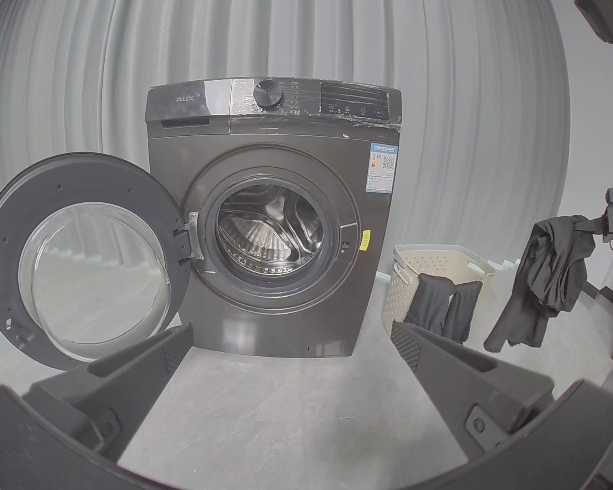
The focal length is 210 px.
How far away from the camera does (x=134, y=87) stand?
2.135 ft

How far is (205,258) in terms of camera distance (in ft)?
1.753

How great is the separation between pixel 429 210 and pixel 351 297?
2.734ft

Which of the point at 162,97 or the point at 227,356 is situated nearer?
the point at 162,97

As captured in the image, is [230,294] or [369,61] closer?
[230,294]

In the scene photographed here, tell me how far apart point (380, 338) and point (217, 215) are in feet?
2.596

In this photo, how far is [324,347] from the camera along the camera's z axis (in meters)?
0.697

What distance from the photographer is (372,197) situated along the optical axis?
0.479 meters

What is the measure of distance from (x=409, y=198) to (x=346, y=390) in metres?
0.931

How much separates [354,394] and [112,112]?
1.628 metres

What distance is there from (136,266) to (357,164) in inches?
20.70

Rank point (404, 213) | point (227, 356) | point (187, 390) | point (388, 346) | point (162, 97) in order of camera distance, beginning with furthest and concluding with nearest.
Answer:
point (404, 213)
point (388, 346)
point (227, 356)
point (187, 390)
point (162, 97)

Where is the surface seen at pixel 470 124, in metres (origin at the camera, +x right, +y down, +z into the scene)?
(0.949, -0.645, 0.899)

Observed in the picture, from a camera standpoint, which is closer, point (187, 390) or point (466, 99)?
point (187, 390)

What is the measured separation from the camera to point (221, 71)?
722mm

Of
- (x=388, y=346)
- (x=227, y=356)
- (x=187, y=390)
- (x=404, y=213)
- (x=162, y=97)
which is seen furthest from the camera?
(x=404, y=213)

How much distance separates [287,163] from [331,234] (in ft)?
0.661

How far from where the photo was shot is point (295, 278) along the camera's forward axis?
597mm

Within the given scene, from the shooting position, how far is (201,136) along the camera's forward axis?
391 millimetres

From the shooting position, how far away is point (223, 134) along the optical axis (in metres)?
0.394

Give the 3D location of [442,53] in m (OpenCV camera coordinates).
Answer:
(0.746, -0.963, 0.719)

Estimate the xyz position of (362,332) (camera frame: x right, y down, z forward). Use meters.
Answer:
(0.242, 0.376, 0.869)

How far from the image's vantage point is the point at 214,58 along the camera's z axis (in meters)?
0.672
